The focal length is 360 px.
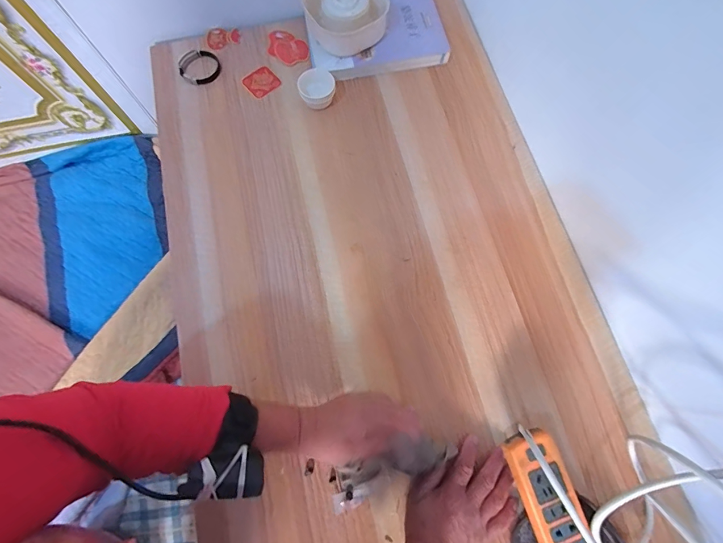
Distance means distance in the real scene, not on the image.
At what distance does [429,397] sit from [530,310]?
0.19m

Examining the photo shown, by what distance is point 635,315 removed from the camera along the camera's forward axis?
0.47 m

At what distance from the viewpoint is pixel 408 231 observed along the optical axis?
0.56m

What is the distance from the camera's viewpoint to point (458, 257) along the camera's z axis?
21.48 inches

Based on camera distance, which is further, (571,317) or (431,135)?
(431,135)

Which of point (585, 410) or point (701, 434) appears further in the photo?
point (585, 410)

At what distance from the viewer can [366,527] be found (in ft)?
1.49

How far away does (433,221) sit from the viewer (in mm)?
563

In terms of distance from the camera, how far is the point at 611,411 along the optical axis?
487mm

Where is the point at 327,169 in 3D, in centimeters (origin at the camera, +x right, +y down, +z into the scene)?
(-5.4, -16.7, 59.0)

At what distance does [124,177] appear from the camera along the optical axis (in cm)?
89.9

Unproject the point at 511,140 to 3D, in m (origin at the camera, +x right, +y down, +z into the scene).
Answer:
(0.253, -0.222, 0.605)

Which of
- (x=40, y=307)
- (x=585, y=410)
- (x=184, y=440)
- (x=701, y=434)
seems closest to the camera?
(x=184, y=440)

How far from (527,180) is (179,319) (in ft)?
1.89

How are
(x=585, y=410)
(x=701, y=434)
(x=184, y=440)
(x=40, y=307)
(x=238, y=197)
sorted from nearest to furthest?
(x=184, y=440)
(x=701, y=434)
(x=585, y=410)
(x=238, y=197)
(x=40, y=307)

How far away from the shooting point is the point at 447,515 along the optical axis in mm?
417

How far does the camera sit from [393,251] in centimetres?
55.2

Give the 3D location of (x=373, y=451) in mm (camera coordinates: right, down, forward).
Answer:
(14, 201, 413)

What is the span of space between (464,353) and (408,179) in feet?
0.93

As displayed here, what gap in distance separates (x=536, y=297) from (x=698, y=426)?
0.724ft

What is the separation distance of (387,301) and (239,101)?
1.437 feet

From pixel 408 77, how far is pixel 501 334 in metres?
0.47

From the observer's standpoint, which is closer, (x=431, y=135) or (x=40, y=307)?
(x=431, y=135)
